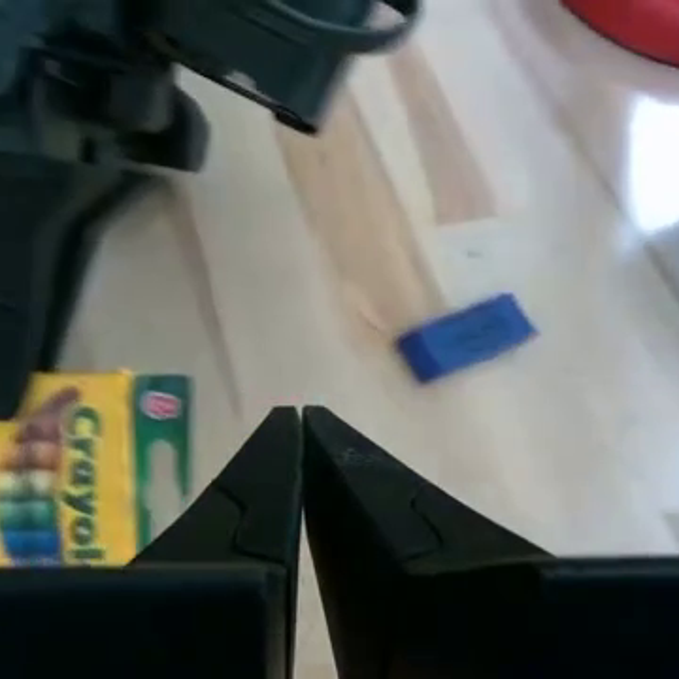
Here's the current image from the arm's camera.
### what depth is the purple block at
22.5 centimetres.

### Lateral offset direction of the purple block relative to the TCP: left or right?
Right.

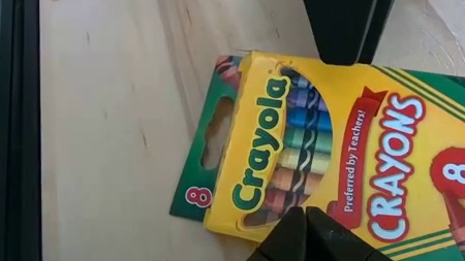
### what depth is the crayon box at (364, 156) at
11.5 centimetres.

### Lateral offset direction of the crayon box at (364, 156) relative to the TCP: left or right?
Right.

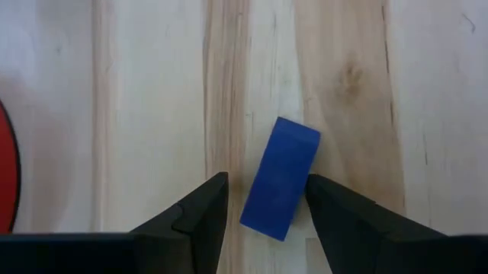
### what depth is the small purple-blue eraser block at
8.9 centimetres.

